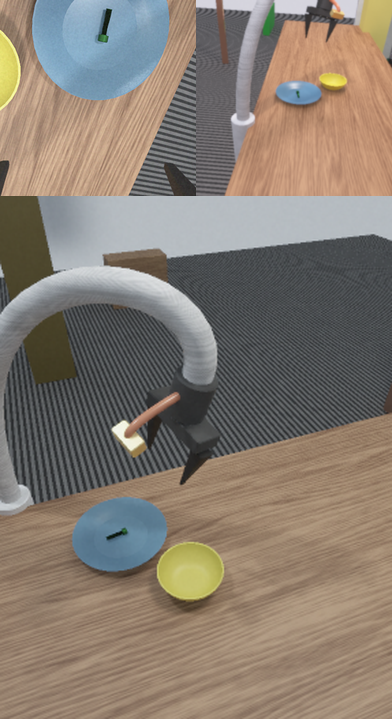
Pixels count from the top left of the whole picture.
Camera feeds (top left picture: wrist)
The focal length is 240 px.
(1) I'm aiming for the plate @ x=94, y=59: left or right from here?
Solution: Hmm, right.
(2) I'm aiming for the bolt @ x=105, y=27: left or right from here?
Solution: Hmm, right.
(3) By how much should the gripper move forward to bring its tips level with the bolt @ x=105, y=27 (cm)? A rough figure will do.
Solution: 25cm more.
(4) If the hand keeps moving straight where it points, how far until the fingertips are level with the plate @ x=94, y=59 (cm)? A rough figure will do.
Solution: Estimated 25cm.
